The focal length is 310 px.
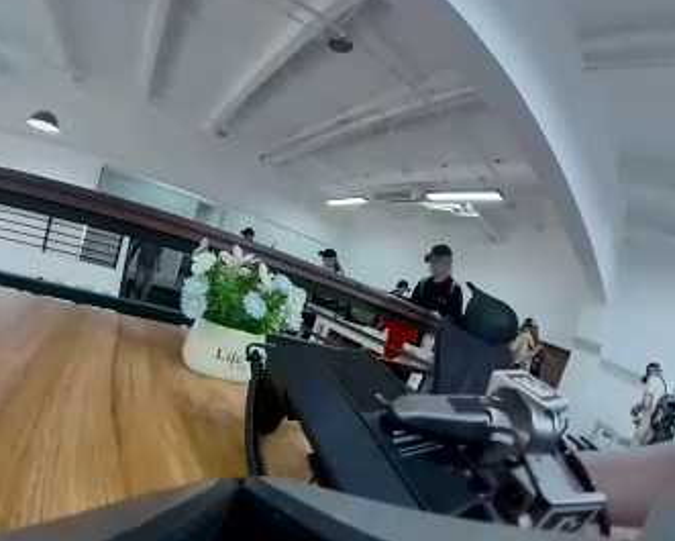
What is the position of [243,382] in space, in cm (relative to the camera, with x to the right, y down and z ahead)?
(-13.0, 16.4, 41.4)

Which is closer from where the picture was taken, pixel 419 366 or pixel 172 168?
pixel 419 366

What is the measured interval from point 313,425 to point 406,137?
4535 mm

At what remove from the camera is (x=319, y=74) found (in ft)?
11.67

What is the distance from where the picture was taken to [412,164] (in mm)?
4805

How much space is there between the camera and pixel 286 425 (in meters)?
0.35

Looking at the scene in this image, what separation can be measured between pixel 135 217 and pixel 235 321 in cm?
37.8

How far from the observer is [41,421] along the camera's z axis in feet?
0.49

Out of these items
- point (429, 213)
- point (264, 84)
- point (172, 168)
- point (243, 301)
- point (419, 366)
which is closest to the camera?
point (243, 301)

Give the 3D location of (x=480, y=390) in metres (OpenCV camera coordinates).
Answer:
(0.543, 0.415, 1.110)

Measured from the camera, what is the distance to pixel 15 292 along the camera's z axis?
1.147ft

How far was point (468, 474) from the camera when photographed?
0.20 metres

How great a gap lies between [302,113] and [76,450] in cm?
485.1

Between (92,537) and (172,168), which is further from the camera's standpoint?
(172,168)

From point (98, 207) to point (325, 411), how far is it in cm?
59.6

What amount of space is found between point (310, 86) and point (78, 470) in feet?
14.50

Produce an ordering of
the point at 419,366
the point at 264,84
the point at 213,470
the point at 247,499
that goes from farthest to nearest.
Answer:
the point at 264,84 > the point at 419,366 > the point at 213,470 > the point at 247,499

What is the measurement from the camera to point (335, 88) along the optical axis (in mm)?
3743

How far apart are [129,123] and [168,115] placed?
0.68m

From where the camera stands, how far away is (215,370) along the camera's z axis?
38.2 centimetres

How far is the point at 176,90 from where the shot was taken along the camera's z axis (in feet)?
13.83

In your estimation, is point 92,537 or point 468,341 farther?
point 468,341

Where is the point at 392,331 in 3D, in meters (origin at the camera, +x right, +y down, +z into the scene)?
(0.405, 0.431, 2.284)
